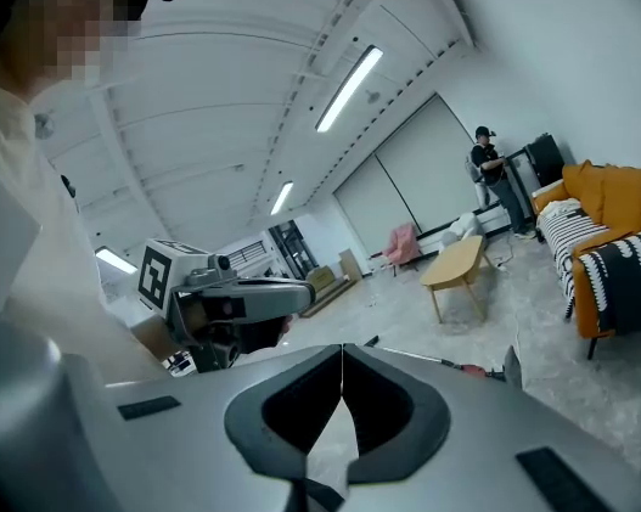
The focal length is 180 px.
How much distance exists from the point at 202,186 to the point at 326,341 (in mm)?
2946

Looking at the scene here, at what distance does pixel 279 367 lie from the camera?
7.4 centimetres

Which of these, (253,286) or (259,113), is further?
(259,113)

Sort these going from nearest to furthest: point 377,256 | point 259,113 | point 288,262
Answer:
1. point 259,113
2. point 377,256
3. point 288,262

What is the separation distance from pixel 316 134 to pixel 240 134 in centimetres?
129.6

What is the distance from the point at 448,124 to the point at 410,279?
9.133 ft

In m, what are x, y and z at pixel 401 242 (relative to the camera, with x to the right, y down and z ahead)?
(1.623, -0.272, 3.447)

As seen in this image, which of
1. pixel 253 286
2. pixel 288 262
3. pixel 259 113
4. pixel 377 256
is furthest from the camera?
pixel 288 262

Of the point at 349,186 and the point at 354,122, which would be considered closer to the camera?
the point at 354,122

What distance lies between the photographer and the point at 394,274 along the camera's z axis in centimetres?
374.3

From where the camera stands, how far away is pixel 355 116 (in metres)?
2.677

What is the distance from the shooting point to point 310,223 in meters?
5.949

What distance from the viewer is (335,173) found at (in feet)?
14.669

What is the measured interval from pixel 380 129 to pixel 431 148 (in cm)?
107.7

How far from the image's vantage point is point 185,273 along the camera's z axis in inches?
6.18

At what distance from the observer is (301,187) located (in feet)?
14.545

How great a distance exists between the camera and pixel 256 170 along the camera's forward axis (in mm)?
2878

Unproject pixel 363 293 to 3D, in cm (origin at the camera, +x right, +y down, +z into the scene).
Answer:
(91.2, 81.9, 384.6)

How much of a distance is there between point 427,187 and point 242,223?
4269 millimetres

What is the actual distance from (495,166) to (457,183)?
1.221 metres

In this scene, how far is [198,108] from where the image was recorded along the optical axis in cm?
135.6

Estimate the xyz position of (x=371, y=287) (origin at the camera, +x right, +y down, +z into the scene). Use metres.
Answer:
(1.123, 0.704, 3.924)
